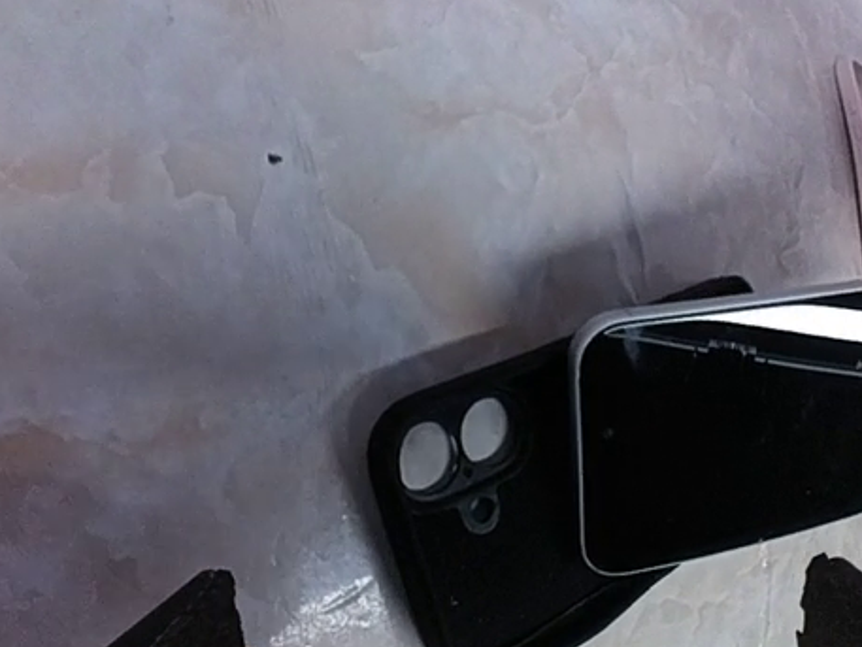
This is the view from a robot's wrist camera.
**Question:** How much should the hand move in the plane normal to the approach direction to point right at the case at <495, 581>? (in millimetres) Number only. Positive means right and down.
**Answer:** -5, 45

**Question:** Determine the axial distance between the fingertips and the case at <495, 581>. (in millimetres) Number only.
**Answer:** 41

